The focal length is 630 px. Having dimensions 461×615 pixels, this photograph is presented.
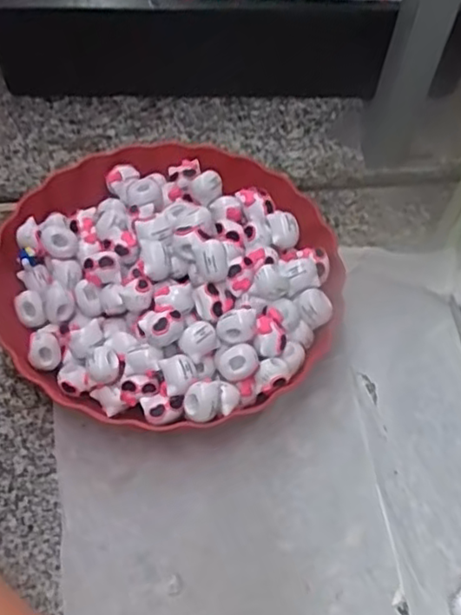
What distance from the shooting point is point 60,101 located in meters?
0.618

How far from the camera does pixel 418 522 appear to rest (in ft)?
1.300

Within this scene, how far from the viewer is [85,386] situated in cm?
42.0

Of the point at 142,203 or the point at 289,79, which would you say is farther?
the point at 289,79

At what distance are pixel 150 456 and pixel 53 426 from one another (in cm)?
7.3

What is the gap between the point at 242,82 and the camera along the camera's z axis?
0.624 meters

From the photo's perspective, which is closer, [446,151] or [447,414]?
[447,414]

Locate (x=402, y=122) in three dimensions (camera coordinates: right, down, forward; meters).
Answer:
(0.140, -0.145, 0.569)

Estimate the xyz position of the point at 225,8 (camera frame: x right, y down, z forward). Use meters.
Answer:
(-0.007, -0.230, 0.558)

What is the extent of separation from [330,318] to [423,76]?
21.9 cm

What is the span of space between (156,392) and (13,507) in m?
0.122

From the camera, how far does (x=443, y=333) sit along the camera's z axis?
19.29 inches

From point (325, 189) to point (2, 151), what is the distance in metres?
0.287

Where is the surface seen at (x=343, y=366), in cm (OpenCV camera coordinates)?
(8.1, 4.6, 46.3)

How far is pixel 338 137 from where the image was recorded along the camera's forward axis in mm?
612

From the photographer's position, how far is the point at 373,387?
0.456 m

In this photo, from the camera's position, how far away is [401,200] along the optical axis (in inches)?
22.83

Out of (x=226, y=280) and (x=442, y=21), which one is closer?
(x=226, y=280)

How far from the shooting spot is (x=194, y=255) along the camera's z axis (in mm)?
424

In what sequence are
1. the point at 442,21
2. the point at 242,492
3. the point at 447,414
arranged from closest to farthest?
1. the point at 242,492
2. the point at 447,414
3. the point at 442,21

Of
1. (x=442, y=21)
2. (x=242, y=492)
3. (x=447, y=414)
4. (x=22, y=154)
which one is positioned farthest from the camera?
(x=22, y=154)

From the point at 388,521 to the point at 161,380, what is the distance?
174 mm

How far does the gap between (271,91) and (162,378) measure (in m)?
0.342
